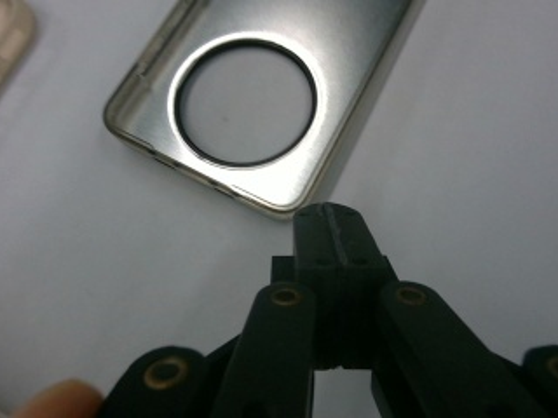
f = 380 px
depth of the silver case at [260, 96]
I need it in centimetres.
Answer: Depth: 14.5 centimetres.
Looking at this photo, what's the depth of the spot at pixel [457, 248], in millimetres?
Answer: Close to 127 millimetres.
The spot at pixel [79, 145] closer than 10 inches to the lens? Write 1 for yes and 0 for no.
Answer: 1
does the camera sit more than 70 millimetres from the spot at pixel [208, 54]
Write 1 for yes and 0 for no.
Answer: 1
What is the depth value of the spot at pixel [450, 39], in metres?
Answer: It's 0.144 metres away.
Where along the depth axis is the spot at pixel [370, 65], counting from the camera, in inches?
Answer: Roughly 5.7 inches from the viewpoint.
